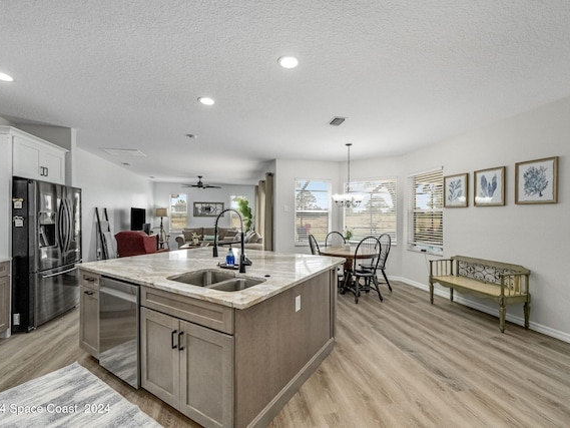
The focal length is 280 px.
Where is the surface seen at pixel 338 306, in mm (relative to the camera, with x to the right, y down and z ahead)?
(786, 1359, 4097)

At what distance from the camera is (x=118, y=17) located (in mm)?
1770

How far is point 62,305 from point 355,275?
4.05 m

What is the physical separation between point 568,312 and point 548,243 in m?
0.74

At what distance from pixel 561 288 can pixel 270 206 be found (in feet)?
15.5

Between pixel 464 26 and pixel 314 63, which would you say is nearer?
pixel 464 26

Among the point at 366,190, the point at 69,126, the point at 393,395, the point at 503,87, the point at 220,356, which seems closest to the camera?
the point at 220,356

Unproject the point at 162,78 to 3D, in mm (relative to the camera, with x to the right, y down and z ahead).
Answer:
(-1113, -1234, 2560)

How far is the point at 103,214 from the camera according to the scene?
6.52 metres

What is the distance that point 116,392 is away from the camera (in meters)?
2.10

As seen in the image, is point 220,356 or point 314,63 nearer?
point 220,356

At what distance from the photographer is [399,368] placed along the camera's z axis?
2.44 m

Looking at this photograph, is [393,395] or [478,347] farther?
[478,347]

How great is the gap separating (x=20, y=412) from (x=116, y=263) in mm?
1152

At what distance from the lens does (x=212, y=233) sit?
990 centimetres

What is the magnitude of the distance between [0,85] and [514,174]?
5701 millimetres

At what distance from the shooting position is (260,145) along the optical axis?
16.1 feet

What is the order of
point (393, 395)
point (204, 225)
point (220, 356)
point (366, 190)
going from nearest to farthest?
point (220, 356)
point (393, 395)
point (366, 190)
point (204, 225)

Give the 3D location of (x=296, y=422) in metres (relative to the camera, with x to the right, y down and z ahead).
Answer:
(0.07, 1.35, 1.81)

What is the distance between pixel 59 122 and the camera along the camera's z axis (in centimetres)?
382

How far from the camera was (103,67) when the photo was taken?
2370 millimetres

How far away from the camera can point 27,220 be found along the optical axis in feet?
10.4

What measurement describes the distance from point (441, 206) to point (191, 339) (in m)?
4.50
